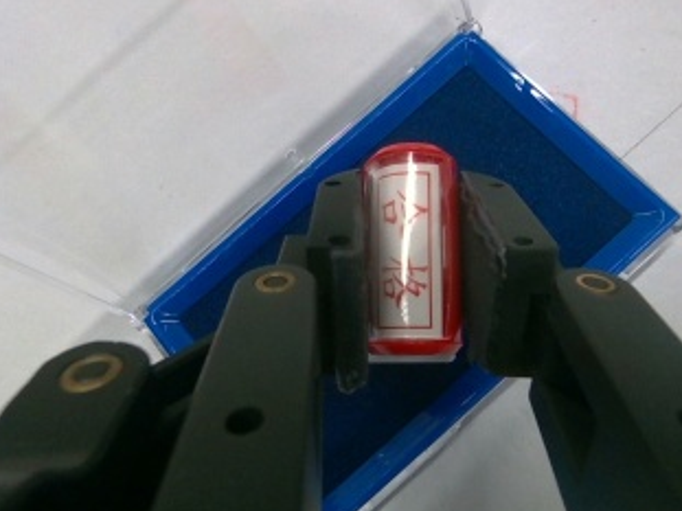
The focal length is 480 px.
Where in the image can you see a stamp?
[411,253]

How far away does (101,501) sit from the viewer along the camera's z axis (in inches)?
2.12

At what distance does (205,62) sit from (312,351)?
147mm

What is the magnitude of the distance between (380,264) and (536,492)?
0.083 metres

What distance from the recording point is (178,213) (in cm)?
16.8

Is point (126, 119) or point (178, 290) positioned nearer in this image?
point (178, 290)

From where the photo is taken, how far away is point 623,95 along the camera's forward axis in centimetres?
14.4

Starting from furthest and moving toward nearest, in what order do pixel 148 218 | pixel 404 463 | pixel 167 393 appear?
1. pixel 148 218
2. pixel 404 463
3. pixel 167 393

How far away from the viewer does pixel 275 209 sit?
0.466 ft

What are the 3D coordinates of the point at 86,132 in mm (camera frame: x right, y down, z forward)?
(-93, -45, 183)

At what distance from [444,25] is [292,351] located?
0.460 ft

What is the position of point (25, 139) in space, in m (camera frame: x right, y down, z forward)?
(-0.118, -0.044, 0.188)

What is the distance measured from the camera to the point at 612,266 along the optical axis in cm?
12.1

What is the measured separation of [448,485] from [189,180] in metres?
0.129

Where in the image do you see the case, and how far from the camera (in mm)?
[571,205], 128 mm

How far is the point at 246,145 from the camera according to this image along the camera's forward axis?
0.168 m

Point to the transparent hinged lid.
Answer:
[55, 139]

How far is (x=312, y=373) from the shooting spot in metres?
0.064

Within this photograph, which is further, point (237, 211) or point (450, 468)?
point (237, 211)

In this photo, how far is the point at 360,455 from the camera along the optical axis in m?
0.127
